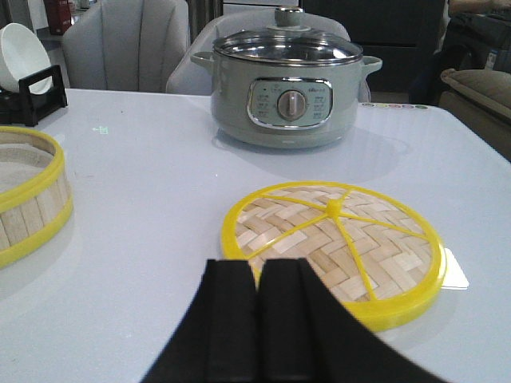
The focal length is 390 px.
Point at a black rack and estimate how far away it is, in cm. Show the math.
Position in the image: (25, 108)
Edge pixels: (23, 78), (40, 120)
Apparent size = sqrt((40 - 23)**2 + (120 - 78)**2) = 45 px
Real size ~ 7.7 cm
Distance = focal length * real size / apparent size = 390 * 7.7 / 45 = 66.7 cm
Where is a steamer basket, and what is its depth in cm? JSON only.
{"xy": [36, 199], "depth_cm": 37.7}
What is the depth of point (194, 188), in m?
0.503
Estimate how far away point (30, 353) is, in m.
0.285
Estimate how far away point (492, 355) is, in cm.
29.8
